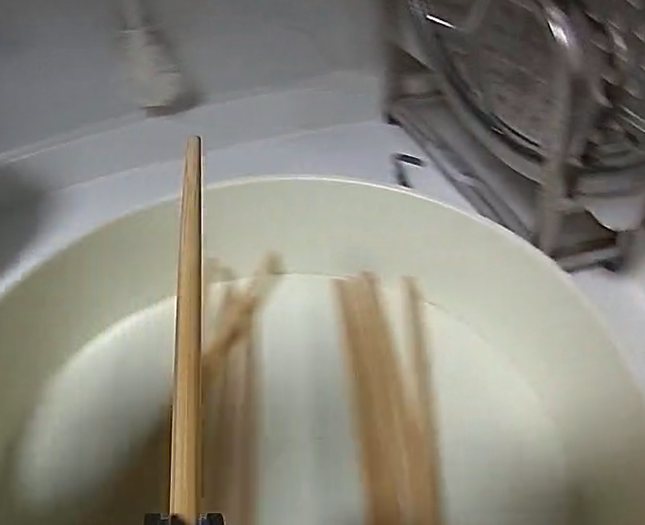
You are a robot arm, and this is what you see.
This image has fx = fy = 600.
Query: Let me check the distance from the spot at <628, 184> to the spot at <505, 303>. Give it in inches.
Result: 4 inches
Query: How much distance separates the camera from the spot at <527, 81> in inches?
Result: 13 inches
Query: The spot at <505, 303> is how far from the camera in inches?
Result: 11 inches
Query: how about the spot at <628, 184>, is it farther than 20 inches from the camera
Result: no
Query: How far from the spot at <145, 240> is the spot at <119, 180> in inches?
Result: 8 inches
